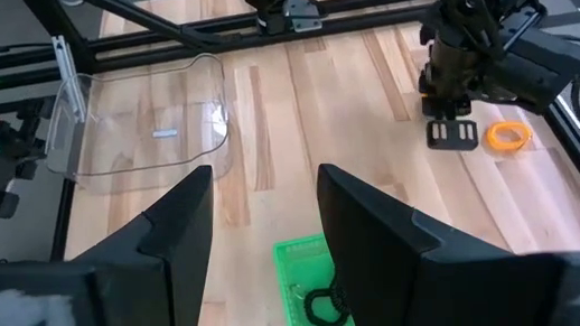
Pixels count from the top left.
width check, the orange spring keychain at <502, 146> vs 30 millimetres: is it wider
Answer: Yes
Which one is deeper in the image, the orange spring keychain at <502, 146> or the black frame rail at <200, 36>?
Answer: black frame rail
